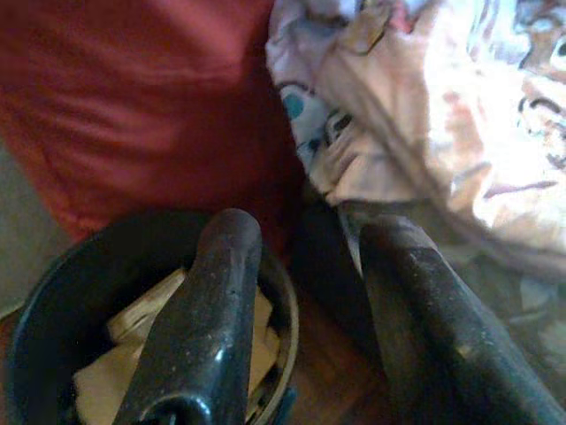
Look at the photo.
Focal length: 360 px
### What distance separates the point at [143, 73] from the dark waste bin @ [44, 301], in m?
0.280 metres

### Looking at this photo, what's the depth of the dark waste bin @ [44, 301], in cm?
40.3 centimetres

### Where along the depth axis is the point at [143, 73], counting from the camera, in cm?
33.1 centimetres

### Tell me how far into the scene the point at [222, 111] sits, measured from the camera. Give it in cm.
42.0 centimetres

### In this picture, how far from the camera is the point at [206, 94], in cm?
39.0 centimetres

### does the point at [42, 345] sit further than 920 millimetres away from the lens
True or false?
false

